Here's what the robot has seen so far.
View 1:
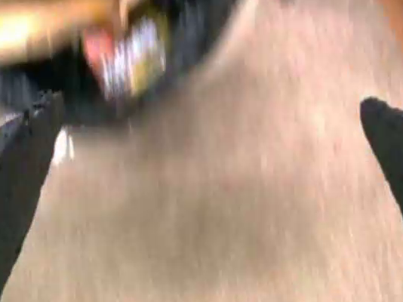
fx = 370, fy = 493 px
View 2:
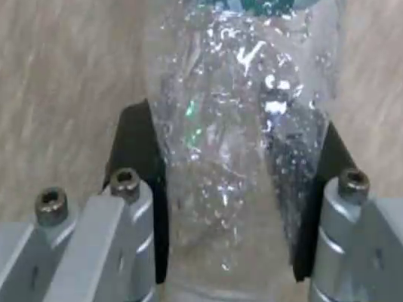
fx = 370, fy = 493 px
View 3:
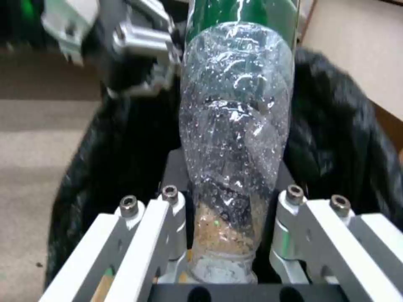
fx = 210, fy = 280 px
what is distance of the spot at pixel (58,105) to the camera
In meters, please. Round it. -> 0.70
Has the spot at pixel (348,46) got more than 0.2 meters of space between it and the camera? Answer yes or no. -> Yes
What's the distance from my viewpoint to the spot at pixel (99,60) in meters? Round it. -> 0.16
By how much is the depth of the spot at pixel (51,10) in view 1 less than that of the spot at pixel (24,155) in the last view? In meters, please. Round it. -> 0.28
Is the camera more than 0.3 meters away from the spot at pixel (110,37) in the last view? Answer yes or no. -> No
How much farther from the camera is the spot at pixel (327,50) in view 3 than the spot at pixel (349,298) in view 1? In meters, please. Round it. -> 0.13
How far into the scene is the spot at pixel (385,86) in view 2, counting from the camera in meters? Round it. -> 0.20
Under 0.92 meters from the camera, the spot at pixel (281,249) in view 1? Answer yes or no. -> Yes
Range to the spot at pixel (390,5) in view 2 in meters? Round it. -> 0.22
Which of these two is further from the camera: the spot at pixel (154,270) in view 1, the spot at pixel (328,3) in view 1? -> spot at pixel (328,3) in view 1
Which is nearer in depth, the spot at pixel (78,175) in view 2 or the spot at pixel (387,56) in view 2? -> spot at pixel (78,175) in view 2
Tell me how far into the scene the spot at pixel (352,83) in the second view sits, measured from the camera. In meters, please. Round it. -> 0.20
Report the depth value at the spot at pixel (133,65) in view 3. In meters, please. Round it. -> 0.16
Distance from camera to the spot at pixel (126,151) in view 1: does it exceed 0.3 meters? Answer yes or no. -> Yes
